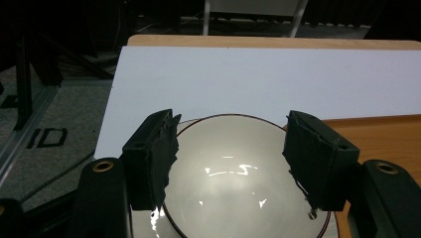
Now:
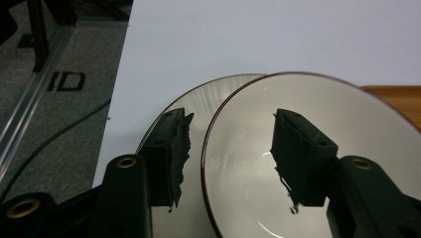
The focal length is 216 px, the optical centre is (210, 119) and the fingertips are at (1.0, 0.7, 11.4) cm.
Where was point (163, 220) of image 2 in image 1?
[141, 232]
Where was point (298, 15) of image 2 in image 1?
[252, 71]
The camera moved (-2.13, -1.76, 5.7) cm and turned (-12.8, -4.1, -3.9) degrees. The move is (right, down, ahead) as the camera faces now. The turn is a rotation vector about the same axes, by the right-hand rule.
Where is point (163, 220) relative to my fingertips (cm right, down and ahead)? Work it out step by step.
Same point in image 1: (141, 232)
Lens distortion: small
Corrected for the turn = (141, 232) rotated by (12.8, 4.1, 3.9) degrees = (157, 171)
Disparity in y = 171 - 220 = -49 px
Pixels from centre = 171 - 119 = 52 px
Depth = (focal length * move down - pixels from centre * move ahead) / disparity = (216 * (-1.76) - 52 * 5.7) / (-49) = (-380.16 - 296.4) / (-49) = -676.56 / (-49) = 13.8 cm
Right of the camera = (x - centre x) * depth / focal length = (163 - 210) * 13.8 / 216 = -3.0 cm
Down from the camera = (y - centre y) * depth / focal length = (220 - 119) * 13.8 / 216 = 6.5 cm
Offset = (right, down, depth) - fingertips = (-3.0, 6.5, 13.8) - (1.0, 0.7, 11.4) = (-4.0, 5.8, 2.4) cm
Between the fingers? no
